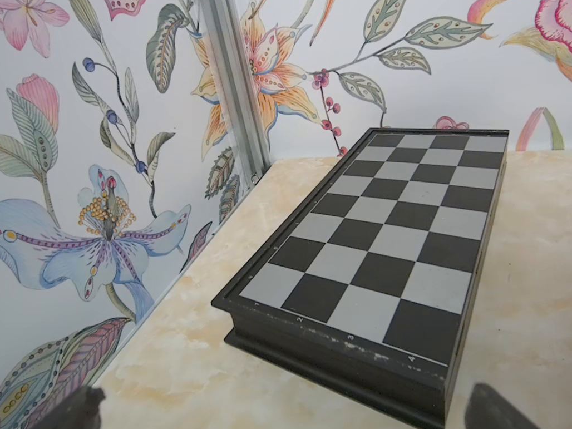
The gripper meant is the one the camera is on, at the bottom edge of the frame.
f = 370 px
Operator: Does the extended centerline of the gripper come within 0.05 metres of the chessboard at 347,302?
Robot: no
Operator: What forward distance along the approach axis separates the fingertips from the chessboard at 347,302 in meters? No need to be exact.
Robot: Looks like 0.13 metres.
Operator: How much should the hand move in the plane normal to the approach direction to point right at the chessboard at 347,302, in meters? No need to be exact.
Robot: It's 0.04 metres right and 0.08 metres down.
